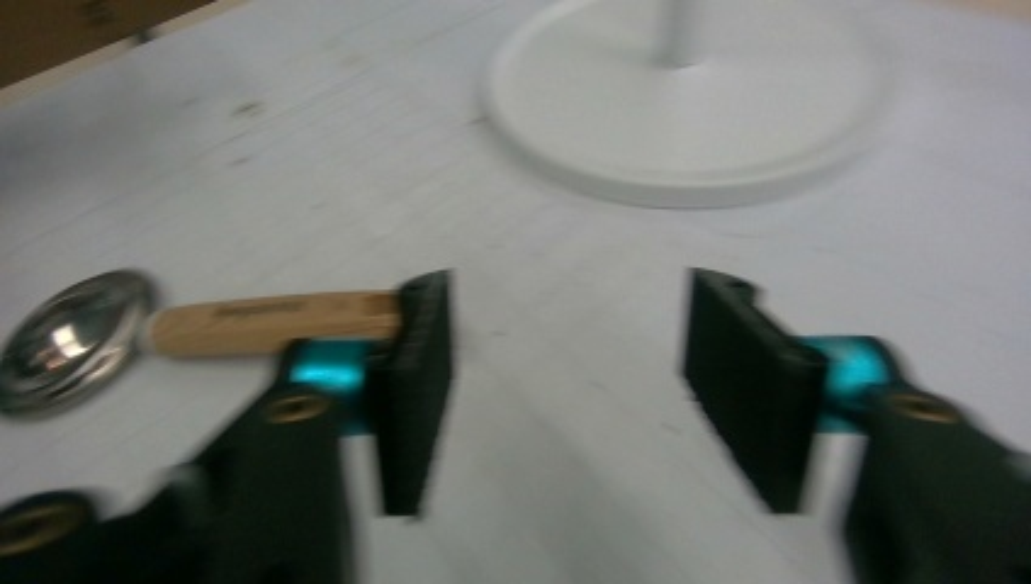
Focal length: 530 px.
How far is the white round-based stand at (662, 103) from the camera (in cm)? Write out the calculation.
True size: about 18.0 cm
Opposite edges: (487, 103), (883, 103)
Apparent size = 883 - 487 = 396 px
Distance from the camera = focal length * true size / apparent size = 530 * 18.0 / 396 = 24.1 cm
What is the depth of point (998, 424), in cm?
14.9
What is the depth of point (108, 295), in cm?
23.3
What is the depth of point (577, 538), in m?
0.15
